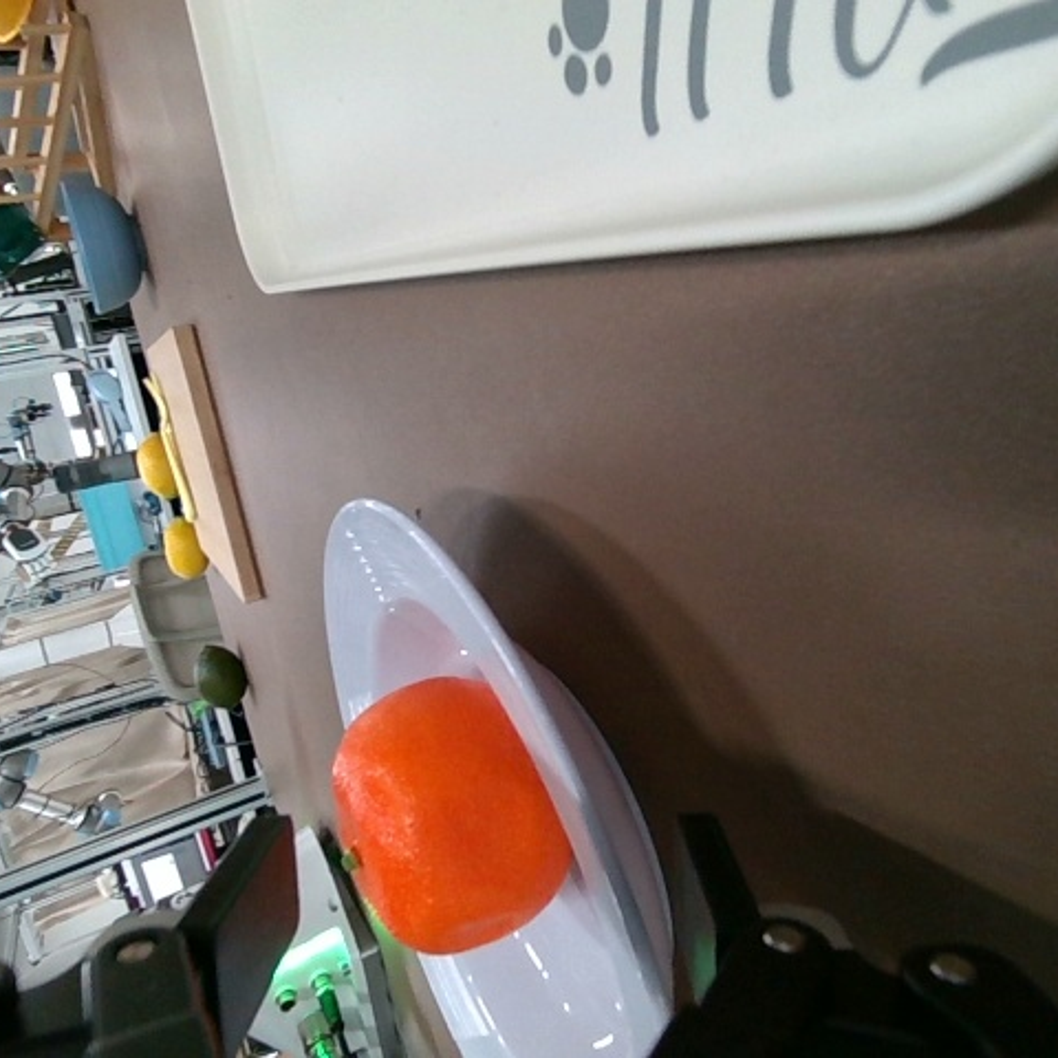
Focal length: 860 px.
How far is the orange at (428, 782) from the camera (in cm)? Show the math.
Real span ≈ 6.8 cm
Edges: (388, 693), (500, 940)
Apparent span = √((500 - 388)² + (940 - 693)²) = 271 px
Depth = focal length × real span / apparent span = 860 × 6.8 / 271 = 21.6 cm
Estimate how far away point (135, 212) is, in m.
0.860
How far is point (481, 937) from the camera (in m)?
0.212
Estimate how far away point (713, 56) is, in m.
0.122
